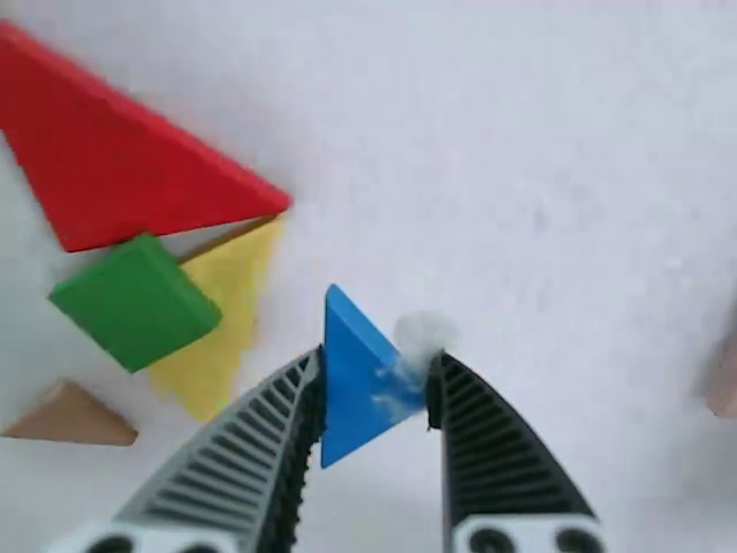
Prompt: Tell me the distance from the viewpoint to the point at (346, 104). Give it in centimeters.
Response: About 14.1 cm.

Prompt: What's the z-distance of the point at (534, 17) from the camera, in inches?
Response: About 5.2 in.

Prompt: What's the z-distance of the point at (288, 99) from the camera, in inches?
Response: About 5.5 in.

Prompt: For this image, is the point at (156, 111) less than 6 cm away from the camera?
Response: No.

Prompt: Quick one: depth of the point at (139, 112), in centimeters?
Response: About 13.5 cm.

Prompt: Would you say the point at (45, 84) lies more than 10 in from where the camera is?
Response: No.

